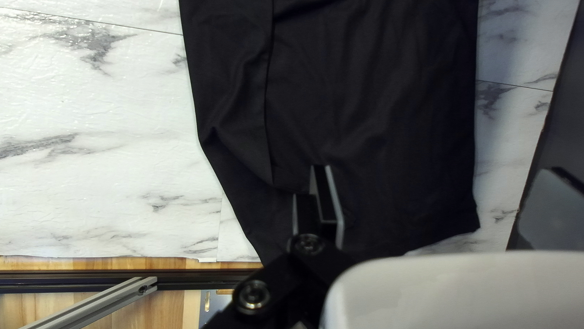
(1) Camera-to-point at (520, 13) range? (in m) Round it. Digits only.
Solution: 0.50
(2) When you look at this picture and think about how far things are from the camera, which would you say is nearer, the point at (59, 297) or the point at (318, 303)?
Solution: point at (318, 303)
(3) Is the point at (110, 67) more distant from the camera than 0.31 meters? Reply YES or NO.
Solution: YES
(4) Which would the camera see as farther away: the point at (306, 51) or the point at (564, 11)?
Solution: point at (564, 11)
(5) Depth reading at the point at (259, 169)? (in m) Round it. Digits only.
Solution: 0.46
(6) Compute the norm of the vector from the point at (59, 297) to the point at (110, 67). (in m) Round it. Digits only.
Solution: 0.29
